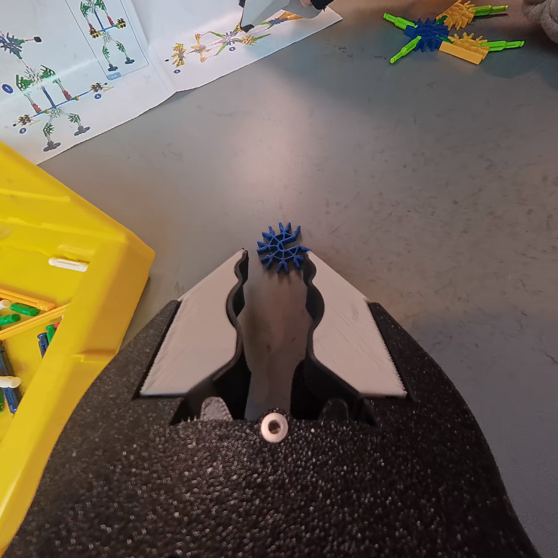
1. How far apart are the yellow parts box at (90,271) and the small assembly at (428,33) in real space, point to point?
Around 13.1 in.
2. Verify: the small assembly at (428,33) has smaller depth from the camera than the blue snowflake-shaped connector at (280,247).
No.
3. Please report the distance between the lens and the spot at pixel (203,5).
Around 9.8 in.
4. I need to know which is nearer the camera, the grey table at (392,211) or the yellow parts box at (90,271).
The yellow parts box.
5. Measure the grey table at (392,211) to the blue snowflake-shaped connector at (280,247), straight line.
Around 3.4 in.
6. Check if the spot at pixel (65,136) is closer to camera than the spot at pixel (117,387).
No.
